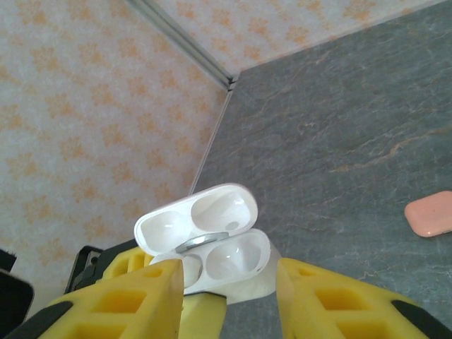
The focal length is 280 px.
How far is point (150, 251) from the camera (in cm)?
12.8
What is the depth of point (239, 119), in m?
0.71
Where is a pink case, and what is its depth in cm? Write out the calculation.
Pixel: (429, 213)
Edge pixels: (426, 197), (437, 235)
Apparent size = √((437 - 426)² + (235 - 197)²) = 40 px
Actual size ≈ 4.4 cm
Depth = focal length · actual size / apparent size = 280 · 4.4 / 40 = 30.8 cm
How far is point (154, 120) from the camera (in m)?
0.74
